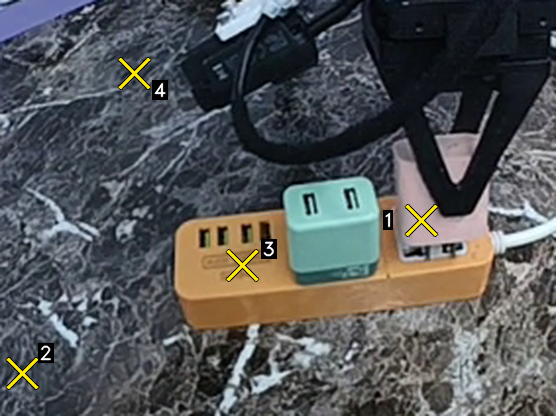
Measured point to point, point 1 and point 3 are 9.0 cm apart.
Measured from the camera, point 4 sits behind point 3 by 15.5 cm.
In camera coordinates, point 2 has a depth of 33.3 cm.
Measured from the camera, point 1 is 30.0 cm away.
